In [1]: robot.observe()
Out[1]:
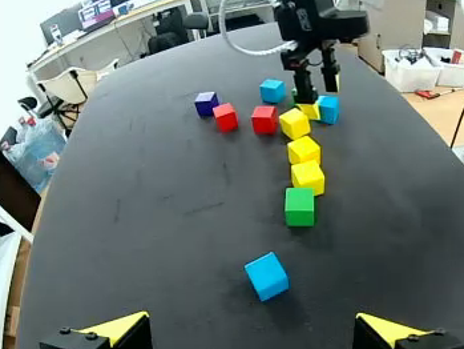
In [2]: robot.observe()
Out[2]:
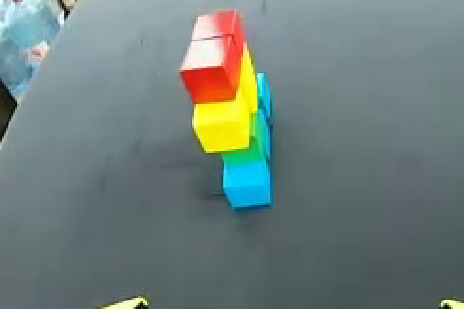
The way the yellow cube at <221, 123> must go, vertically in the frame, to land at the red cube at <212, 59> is up.
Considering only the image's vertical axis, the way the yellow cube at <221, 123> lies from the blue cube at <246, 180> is up.
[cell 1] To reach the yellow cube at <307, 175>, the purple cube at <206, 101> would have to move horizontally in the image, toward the right.
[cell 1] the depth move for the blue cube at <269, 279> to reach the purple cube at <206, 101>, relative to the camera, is farther
